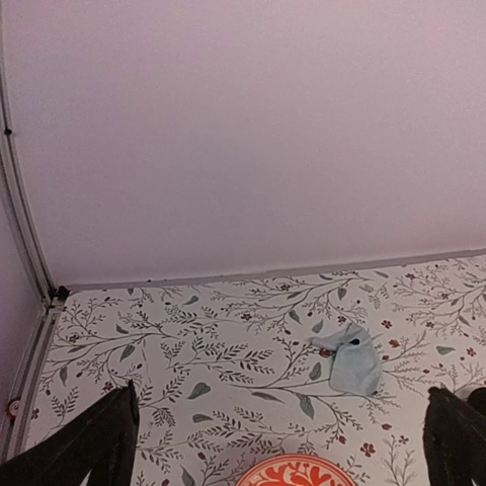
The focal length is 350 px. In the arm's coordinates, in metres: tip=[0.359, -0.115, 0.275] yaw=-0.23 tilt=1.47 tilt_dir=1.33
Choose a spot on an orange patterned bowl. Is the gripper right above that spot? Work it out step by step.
Orange patterned bowl: pixel (292, 470)
Spot straight below the gripper: below the image
Gap right in the image ≈ 0.030 m
Gap up in the image ≈ 0.068 m
Image right, in the arm's axes = (cos(yaw), sin(yaw)) = (cos(-0.23), sin(-0.23)) = (0.974, -0.228)
Image up, in the arm's axes = (-sin(yaw), cos(yaw)) = (0.228, 0.974)
Move = gap right * image right + gap up * image up = 0.030 * (0.974, -0.228) + 0.068 * (0.228, 0.974) = (0.045, 0.059) m
Target = tip + move = (0.359, -0.115) + (0.045, 0.059) = (0.404, -0.056) m
Distance to move = sqrt(0.045^2 + 0.059^2) = 0.074 m
Lined up (within 0.02 m)? 0.074 >= 0.02, so no
